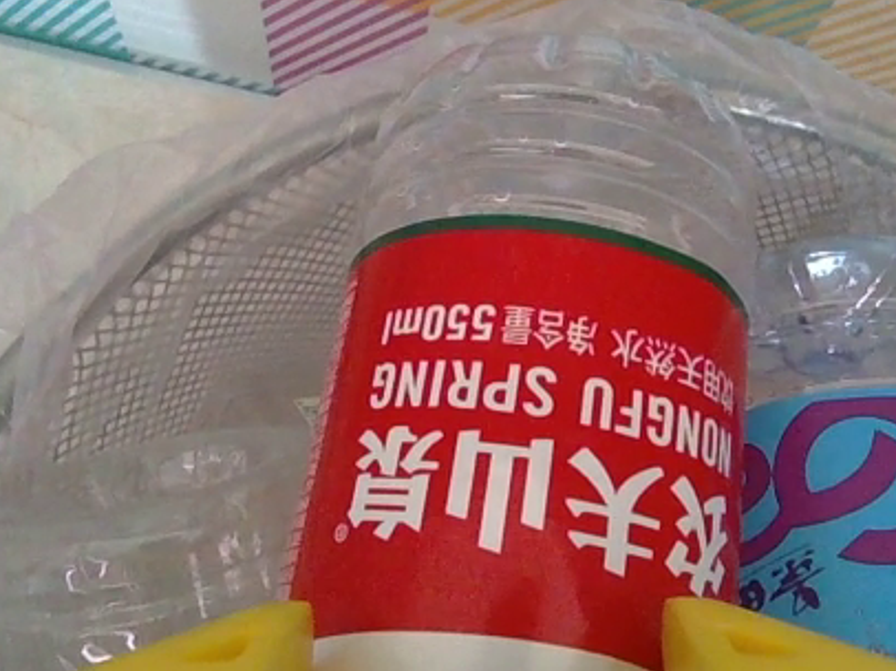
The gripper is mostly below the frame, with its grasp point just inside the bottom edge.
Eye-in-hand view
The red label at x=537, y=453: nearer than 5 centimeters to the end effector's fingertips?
yes
